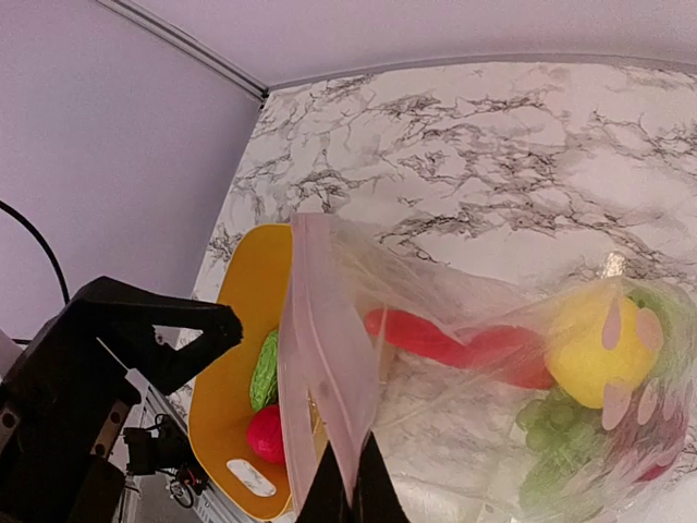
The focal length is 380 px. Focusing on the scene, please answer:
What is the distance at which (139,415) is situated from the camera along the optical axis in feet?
2.52

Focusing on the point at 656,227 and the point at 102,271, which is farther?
the point at 102,271

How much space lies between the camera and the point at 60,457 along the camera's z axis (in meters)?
0.11

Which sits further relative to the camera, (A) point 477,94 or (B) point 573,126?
(A) point 477,94

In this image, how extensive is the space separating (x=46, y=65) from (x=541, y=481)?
93.5 centimetres

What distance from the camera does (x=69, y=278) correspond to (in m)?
0.60

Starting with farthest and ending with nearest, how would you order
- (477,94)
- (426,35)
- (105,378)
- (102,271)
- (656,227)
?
(102,271)
(426,35)
(477,94)
(656,227)
(105,378)

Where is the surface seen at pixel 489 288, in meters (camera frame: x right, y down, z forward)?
(0.149, 0.030, 0.354)

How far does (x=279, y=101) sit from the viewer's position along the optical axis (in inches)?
28.34

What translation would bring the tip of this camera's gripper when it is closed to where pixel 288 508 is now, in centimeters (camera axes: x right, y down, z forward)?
(-5.0, 18.6, 20.7)

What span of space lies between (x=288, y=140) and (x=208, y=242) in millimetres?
313

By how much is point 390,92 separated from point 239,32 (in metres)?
0.33

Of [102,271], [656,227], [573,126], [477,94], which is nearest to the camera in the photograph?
[656,227]

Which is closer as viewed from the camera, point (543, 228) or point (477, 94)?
point (543, 228)

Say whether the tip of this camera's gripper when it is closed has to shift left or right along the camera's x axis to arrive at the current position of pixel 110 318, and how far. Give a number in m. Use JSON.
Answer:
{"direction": "left", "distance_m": 0.102}

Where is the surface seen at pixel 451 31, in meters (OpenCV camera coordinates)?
(0.150, -0.306, 0.428)

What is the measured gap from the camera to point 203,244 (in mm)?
806

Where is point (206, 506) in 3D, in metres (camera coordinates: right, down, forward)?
(-0.239, 0.445, 0.544)

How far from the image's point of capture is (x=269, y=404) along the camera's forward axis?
48.5 centimetres

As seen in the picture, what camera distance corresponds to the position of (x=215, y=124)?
2.532ft

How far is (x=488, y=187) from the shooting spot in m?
0.39

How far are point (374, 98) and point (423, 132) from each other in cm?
12.7

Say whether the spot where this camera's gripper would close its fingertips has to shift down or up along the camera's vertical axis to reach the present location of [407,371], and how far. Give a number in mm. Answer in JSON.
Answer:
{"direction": "down", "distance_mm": 61}

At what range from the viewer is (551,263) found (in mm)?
324

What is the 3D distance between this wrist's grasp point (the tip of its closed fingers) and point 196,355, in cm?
8.5

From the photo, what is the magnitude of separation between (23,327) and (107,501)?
26.15 inches

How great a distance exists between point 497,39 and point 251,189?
49.6cm
